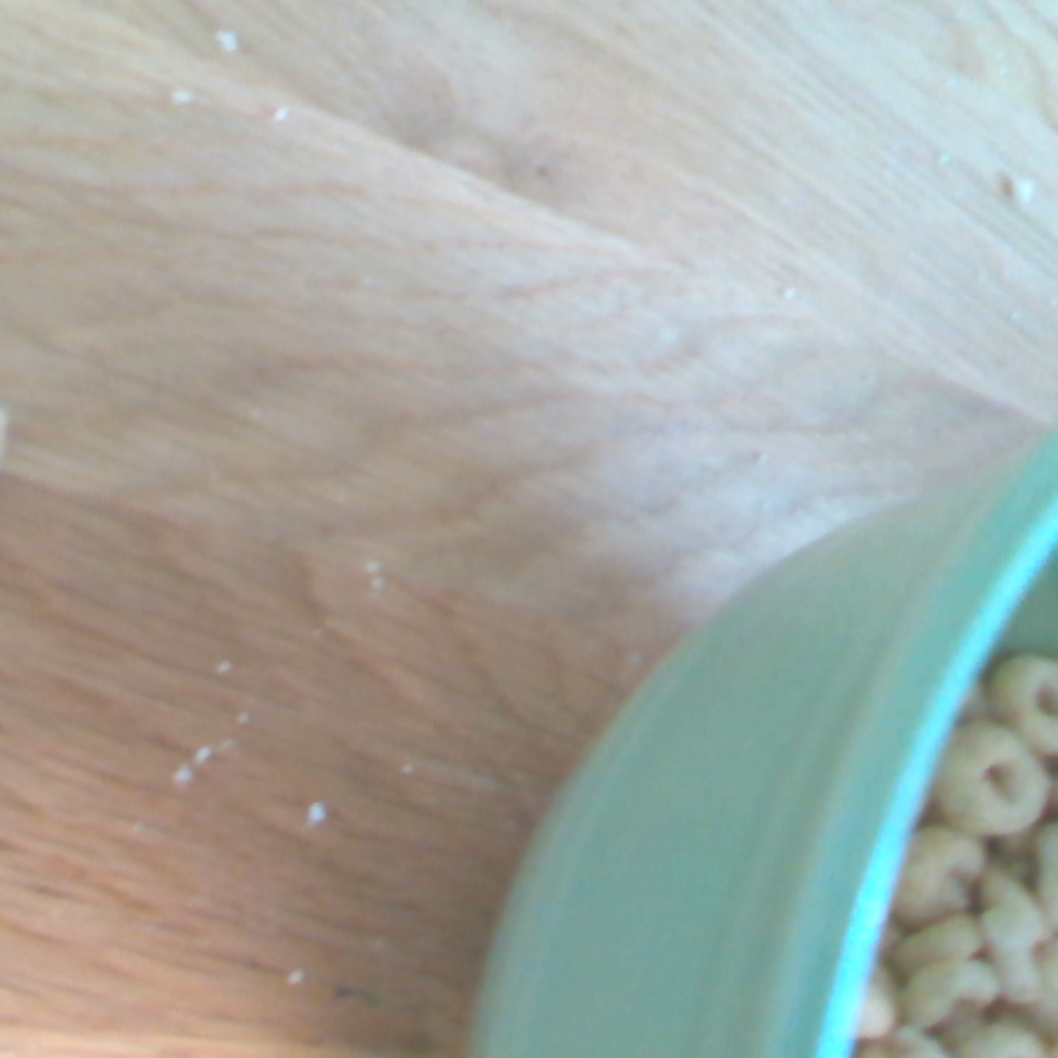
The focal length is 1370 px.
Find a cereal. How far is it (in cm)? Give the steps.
Location: (991, 783)
Edge pixels: (973, 835), (1011, 731)
Size in pixels = √((1011 - 973)² + (835 - 731)²) = 111 px
True size ≈ 1.2 cm
Depth = focal length × true size / size in pixels = 1370 × 1.2 / 111 = 14.8 cm
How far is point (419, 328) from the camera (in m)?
0.15
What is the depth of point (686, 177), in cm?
17.4
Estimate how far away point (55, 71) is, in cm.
13.4
